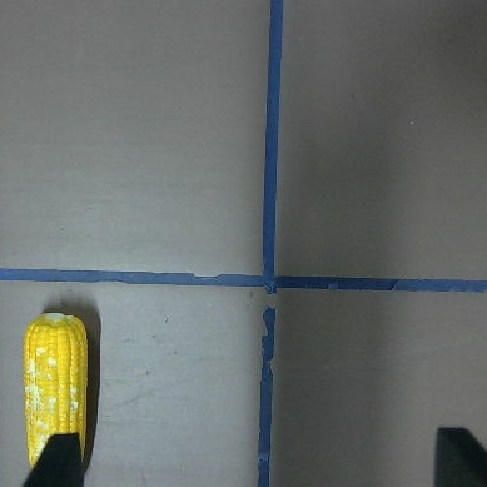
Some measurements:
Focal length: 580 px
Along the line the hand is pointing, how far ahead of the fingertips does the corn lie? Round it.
28 centimeters
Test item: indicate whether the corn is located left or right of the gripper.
left
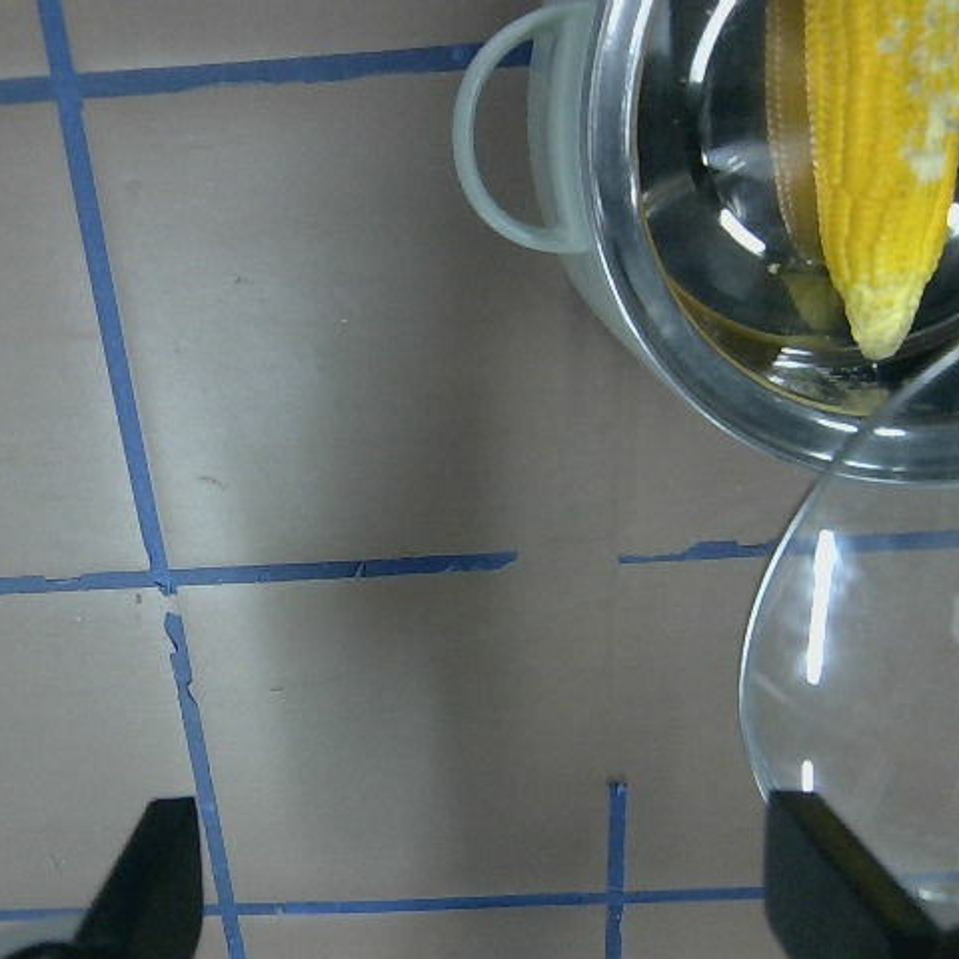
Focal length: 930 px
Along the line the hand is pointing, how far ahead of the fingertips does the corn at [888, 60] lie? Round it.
15 centimeters
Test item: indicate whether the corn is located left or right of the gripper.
right
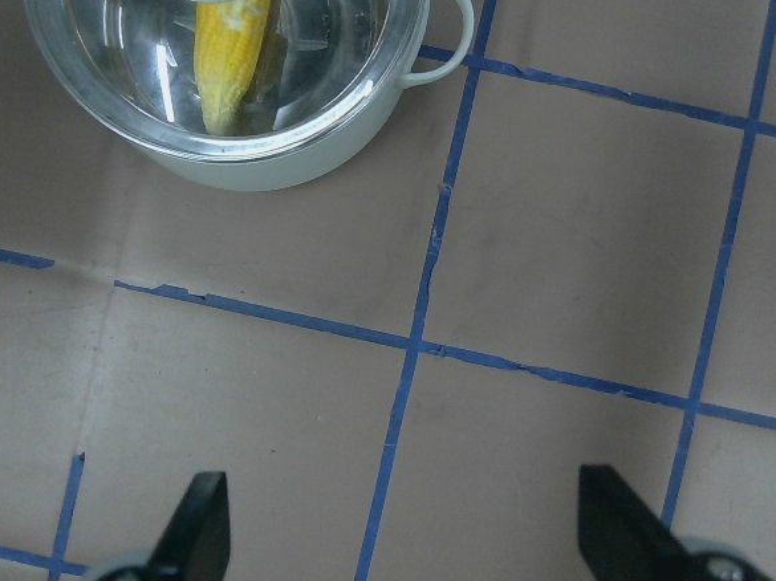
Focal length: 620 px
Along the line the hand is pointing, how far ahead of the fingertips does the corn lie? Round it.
27 centimeters
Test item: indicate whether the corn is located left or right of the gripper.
left
